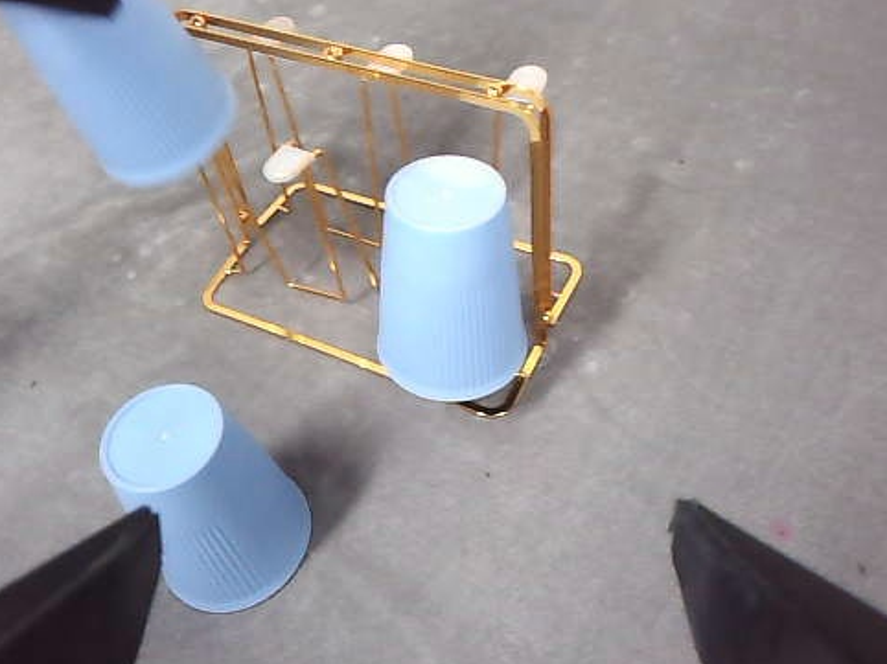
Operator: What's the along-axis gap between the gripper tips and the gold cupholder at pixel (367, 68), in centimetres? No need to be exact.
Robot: Approximately 32 centimetres.
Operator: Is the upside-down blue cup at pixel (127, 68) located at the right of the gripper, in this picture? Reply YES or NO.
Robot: NO
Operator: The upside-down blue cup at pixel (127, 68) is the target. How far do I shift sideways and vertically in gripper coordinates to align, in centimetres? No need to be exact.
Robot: Left: 13 centimetres, up: 5 centimetres.
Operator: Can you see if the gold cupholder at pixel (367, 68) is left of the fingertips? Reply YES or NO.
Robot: YES
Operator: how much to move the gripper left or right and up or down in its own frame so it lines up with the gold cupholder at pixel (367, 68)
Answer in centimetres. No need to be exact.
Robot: Left: 2 centimetres, up: 5 centimetres.
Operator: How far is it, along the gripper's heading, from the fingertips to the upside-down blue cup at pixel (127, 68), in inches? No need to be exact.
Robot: Approx. 11 inches.
